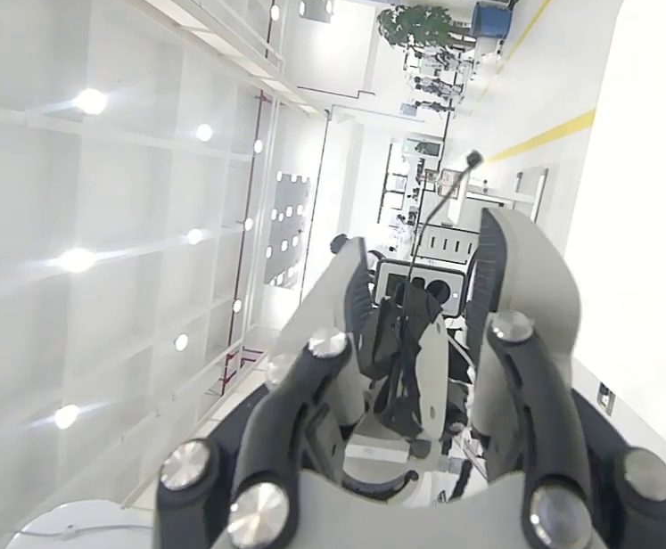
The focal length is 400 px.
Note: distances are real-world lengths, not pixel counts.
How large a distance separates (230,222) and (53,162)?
9.582 feet

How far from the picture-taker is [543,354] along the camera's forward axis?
77mm

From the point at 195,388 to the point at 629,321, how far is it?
7.503 meters

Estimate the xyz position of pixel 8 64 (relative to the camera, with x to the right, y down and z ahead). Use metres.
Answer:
(-3.260, -2.222, 4.730)

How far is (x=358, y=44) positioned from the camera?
7.052 m

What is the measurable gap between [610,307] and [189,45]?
7320mm

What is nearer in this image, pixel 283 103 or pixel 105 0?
pixel 105 0

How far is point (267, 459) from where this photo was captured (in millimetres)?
74

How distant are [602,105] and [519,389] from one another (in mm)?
684

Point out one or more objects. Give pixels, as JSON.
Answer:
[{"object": "zip tie", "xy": [455, 188]}]

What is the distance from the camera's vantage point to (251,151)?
26.500 ft

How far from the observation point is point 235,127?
7.632m

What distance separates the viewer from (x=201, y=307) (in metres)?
7.264

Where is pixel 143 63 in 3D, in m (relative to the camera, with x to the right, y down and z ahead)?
(-2.534, -2.968, 5.922)

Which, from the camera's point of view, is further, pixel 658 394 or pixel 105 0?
pixel 105 0

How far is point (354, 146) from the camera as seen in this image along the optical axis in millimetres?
7444

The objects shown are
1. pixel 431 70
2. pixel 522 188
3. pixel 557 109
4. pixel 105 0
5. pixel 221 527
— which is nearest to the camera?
pixel 221 527

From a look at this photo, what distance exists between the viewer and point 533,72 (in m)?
3.239
